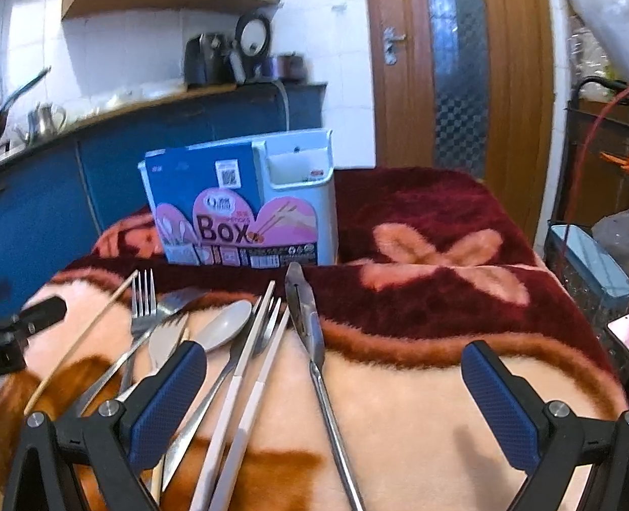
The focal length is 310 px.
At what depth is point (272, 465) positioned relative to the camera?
0.12 meters

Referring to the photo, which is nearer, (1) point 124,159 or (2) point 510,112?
(1) point 124,159

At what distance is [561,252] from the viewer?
0.35 metres

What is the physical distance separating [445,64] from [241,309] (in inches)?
55.55

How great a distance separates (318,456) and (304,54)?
173.5 cm

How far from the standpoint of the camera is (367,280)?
24.6 cm

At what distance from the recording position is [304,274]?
264mm

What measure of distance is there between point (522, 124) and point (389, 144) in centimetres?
66.1

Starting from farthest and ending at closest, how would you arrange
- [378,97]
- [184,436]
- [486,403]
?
[378,97], [184,436], [486,403]

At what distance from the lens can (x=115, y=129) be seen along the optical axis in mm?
644

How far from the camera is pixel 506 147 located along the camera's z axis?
3.779ft

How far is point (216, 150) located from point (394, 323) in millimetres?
190

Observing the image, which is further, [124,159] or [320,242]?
[124,159]

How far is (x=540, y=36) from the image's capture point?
803 mm

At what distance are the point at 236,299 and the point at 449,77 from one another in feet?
4.55

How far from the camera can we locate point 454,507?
9.0cm

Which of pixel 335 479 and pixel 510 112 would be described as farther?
pixel 510 112

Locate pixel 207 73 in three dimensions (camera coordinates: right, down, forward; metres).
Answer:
(-0.447, -0.741, 1.060)

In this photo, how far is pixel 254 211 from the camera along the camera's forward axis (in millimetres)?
256

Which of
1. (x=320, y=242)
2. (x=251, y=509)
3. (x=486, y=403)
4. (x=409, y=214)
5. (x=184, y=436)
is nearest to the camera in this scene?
(x=486, y=403)

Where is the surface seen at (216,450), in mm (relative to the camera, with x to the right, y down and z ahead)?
(-49, 95, 125)

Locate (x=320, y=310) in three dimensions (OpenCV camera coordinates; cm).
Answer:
(0.4, 4.0, 22.3)

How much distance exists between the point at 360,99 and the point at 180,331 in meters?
1.50
